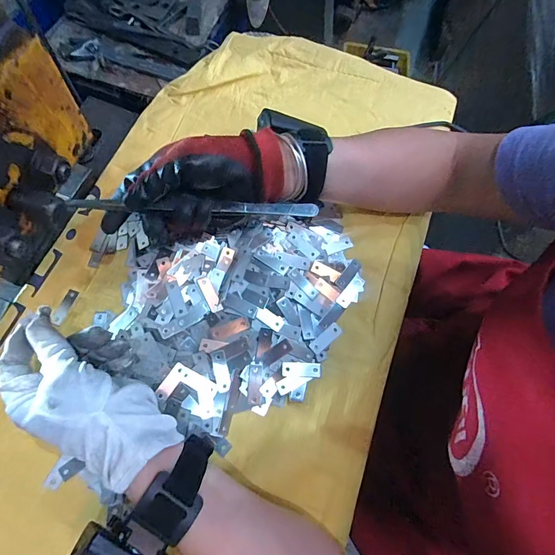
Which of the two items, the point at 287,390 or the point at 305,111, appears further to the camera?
the point at 305,111

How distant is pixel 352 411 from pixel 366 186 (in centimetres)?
20.8

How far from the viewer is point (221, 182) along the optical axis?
303 mm

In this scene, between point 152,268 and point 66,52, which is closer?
point 152,268

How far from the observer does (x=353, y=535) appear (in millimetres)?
428

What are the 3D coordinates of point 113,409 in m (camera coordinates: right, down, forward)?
(-0.108, 0.087, 0.235)

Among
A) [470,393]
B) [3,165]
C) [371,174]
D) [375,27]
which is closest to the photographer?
[3,165]

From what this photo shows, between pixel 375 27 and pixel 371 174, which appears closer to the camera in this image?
pixel 371 174

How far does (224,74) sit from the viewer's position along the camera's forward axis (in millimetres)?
430

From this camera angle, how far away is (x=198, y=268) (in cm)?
34.2

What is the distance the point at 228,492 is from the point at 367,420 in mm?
135

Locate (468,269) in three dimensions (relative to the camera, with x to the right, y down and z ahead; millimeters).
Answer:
(247, -10, 477)

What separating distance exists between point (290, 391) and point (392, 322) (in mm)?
117

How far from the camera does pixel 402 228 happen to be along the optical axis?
39.0 centimetres

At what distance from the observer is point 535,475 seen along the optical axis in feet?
0.71

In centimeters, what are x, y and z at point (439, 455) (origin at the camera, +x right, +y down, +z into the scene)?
(18.8, 20.7, 43.0)

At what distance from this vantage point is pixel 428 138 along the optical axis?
0.34 metres

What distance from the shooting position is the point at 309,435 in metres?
0.31

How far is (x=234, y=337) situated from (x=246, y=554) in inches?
6.14

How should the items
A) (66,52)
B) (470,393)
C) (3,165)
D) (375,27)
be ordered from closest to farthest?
(3,165) < (470,393) < (66,52) < (375,27)

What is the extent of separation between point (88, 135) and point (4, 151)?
0.08 meters

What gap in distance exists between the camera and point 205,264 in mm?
345

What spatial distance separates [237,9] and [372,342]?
88.3 centimetres
